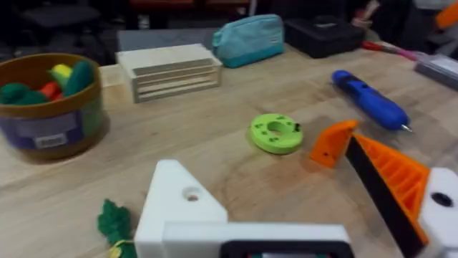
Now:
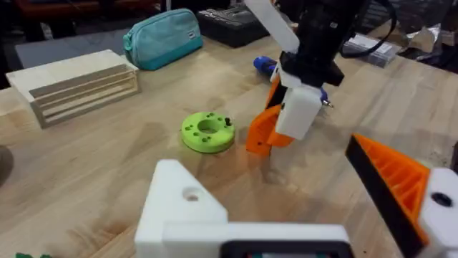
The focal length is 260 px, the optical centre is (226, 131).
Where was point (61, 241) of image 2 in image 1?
[137, 198]
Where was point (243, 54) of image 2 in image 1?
[322, 65]
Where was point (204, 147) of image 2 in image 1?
[270, 147]
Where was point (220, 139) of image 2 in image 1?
[287, 142]
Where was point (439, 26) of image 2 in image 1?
out of view
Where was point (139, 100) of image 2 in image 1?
[216, 93]
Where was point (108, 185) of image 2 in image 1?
[180, 161]
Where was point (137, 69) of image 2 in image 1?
[220, 64]
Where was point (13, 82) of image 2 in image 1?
[121, 60]
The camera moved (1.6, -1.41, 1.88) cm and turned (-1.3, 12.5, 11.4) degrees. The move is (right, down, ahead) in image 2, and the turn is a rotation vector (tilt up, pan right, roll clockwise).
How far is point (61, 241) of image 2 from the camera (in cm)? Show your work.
Same point in image 1: (137, 198)
Lens distortion: small
Without the rotation = (137, 198) rotated by (1.3, -12.5, -11.4) degrees = (85, 222)
Disparity in x = 85 - 61 = 24 px
Pixels from centre = 85 - 226 = -141 px
Depth = (focal length * move right - pixels from centre * move ahead) / disparity = (260 * 1.6 - (-141) * 1.88) / 24 = (416 - (-265.08)) / 24 = 681.08 / 24 = 28.4 cm
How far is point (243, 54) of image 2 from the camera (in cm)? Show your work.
Same point in image 1: (322, 65)
Lens distortion: small
Without the rotation = (322, 65) rotated by (1.3, -12.5, -11.4) degrees = (248, 51)
Disparity in x = 248 - 243 = 5 px, too small to triangulate
Depth by eye ~ 72.2 cm
